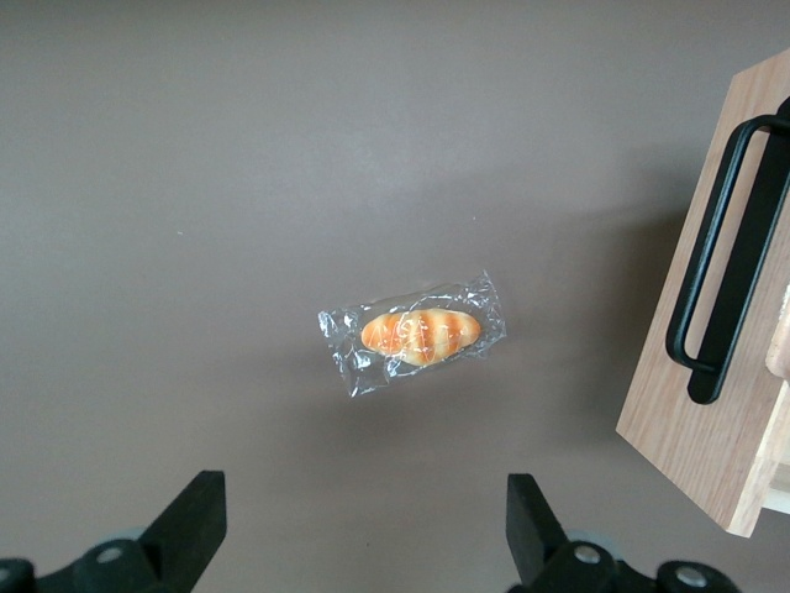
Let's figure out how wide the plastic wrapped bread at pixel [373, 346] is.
81 mm
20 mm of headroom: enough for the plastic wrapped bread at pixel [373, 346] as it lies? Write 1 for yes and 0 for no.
0
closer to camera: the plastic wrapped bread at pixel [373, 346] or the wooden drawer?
the wooden drawer
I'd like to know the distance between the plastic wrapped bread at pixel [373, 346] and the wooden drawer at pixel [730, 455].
320 mm
